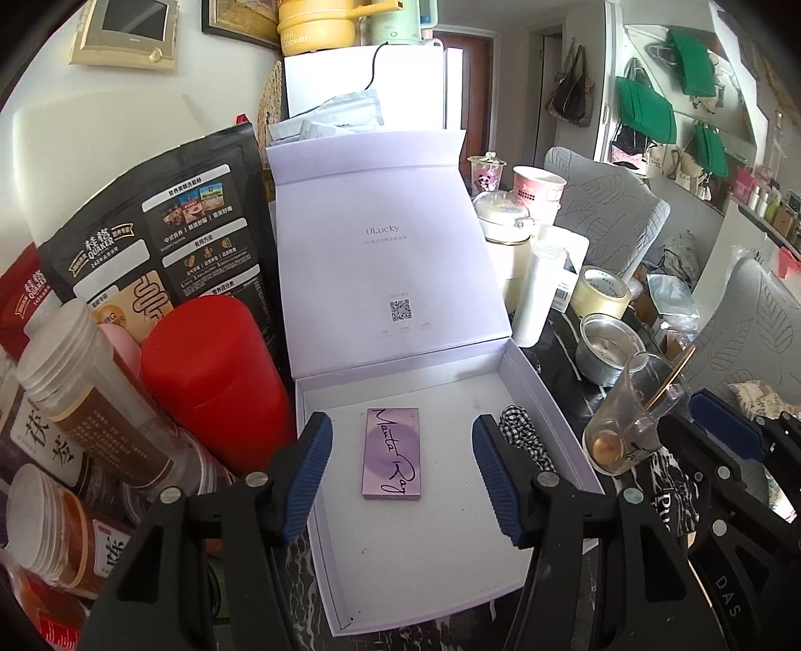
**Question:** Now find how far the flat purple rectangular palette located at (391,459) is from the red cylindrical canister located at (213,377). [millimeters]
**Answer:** 163 millimeters

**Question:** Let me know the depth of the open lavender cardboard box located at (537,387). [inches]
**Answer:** 10.7 inches

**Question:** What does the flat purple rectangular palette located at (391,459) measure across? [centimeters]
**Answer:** 5.0 centimeters

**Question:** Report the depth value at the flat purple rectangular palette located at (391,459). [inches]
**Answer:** 10.1 inches

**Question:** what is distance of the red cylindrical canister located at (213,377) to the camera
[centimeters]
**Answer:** 17.1 centimeters

